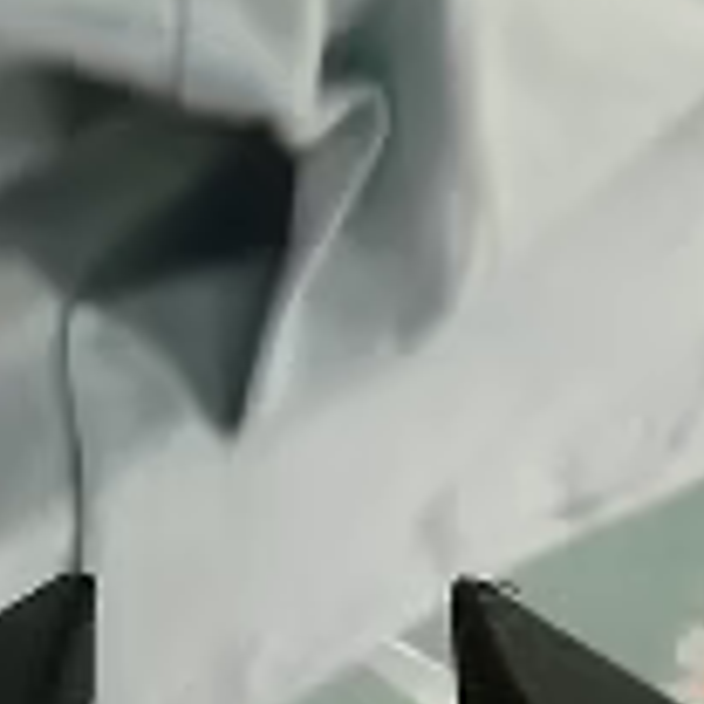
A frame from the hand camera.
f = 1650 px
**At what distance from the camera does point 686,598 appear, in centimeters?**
Roughly 45.5 cm from the viewpoint.

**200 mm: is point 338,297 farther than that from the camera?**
yes

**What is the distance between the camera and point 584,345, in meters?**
It's roughly 0.340 m from the lens.

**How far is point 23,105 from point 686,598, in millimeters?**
The distance is about 297 mm.

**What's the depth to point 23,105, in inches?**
8.2 in, roughly.

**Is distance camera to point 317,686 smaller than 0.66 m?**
yes

